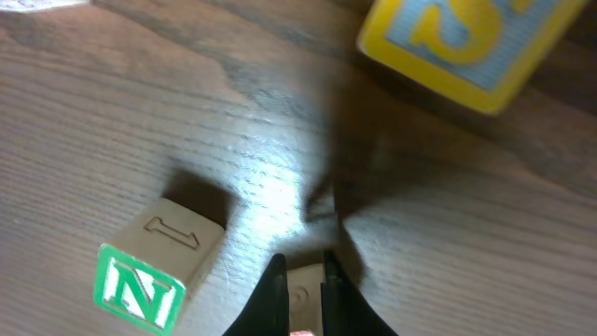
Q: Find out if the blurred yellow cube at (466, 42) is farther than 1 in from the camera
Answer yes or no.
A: Yes.
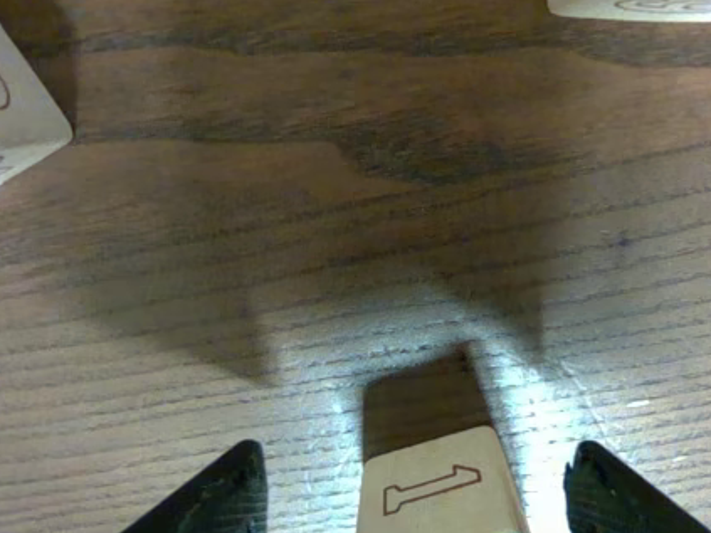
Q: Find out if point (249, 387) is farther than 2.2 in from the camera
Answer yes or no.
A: Yes.
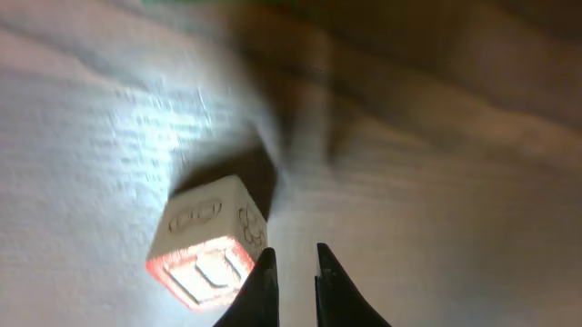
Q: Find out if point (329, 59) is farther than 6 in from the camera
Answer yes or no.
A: No.
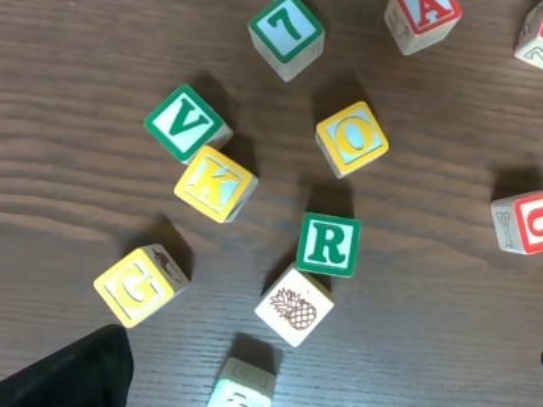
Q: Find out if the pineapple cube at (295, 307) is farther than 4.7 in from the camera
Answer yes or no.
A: Yes.
